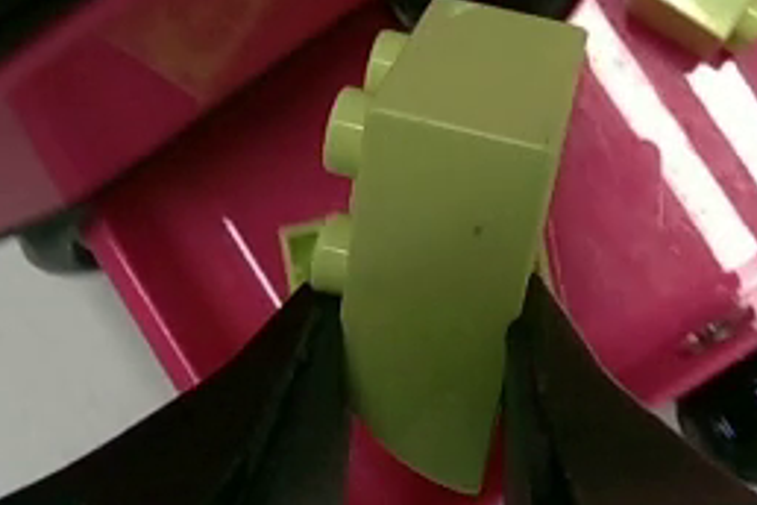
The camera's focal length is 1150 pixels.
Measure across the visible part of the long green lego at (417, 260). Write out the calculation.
True size ≈ 5.3 cm
Opposite edges: (377, 438), (476, 2)
Size in the image = √((476 - 377)² + (438 - 2)²) = 447 px
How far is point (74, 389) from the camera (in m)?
0.313
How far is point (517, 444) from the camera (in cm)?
11.2
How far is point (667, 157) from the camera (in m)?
0.224
